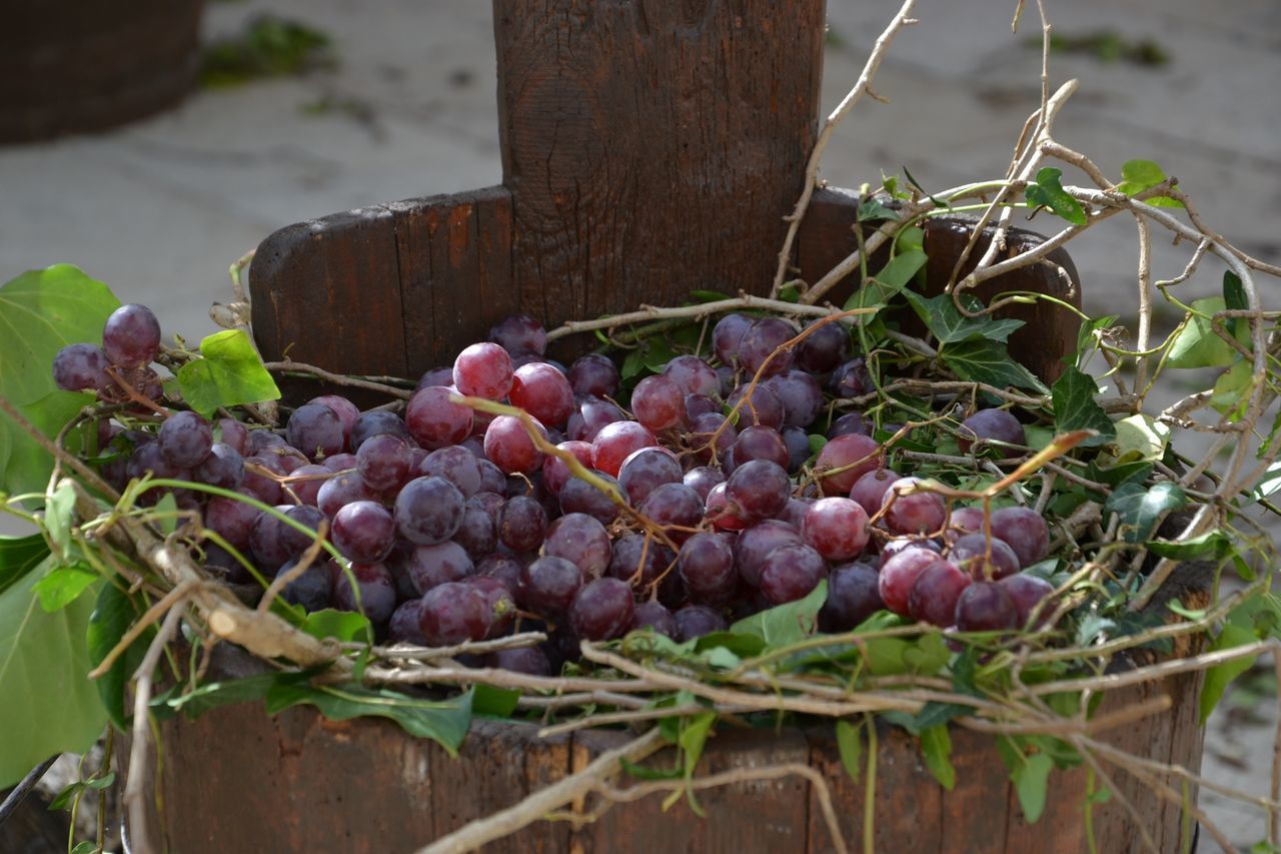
The estimate for the length of the green leaf @ 379,704 is 2.4 inches.
From the lens, the green leaf @ 379,704 is about 25.3 inches away.
The distance from the camera to the ivy leaf @ 957,320 comes out to 33.7 inches.
